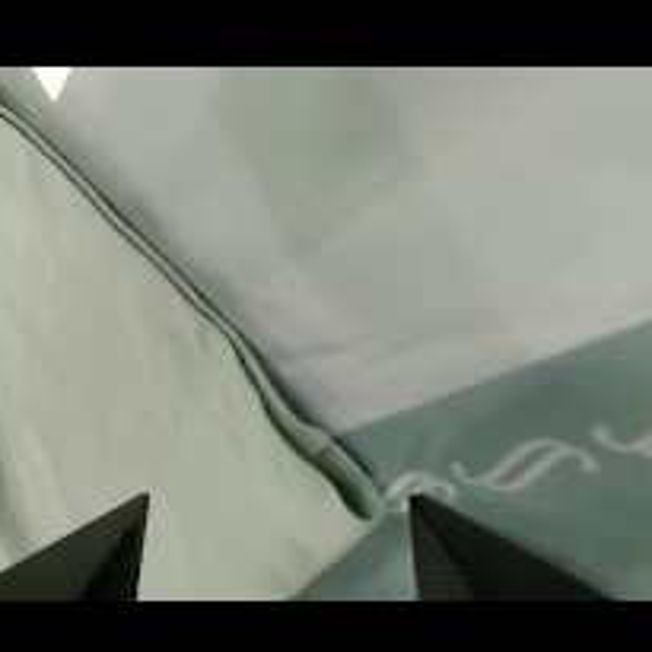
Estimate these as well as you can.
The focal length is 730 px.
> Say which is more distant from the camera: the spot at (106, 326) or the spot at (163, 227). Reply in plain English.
Given the spot at (106, 326) and the spot at (163, 227), the farther one from the lens is the spot at (106, 326).
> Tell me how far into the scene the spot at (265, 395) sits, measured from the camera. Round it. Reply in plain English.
Measured from the camera, the spot at (265, 395) is 0.19 m away.
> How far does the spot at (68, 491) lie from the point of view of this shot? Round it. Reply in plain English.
In this image, the depth of the spot at (68, 491) is roughly 0.30 m.
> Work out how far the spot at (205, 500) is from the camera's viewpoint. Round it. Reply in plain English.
The picture puts the spot at (205, 500) at a depth of 0.23 m.
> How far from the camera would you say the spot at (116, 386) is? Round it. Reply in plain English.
The distance from the camera to the spot at (116, 386) comes out to 0.24 m.
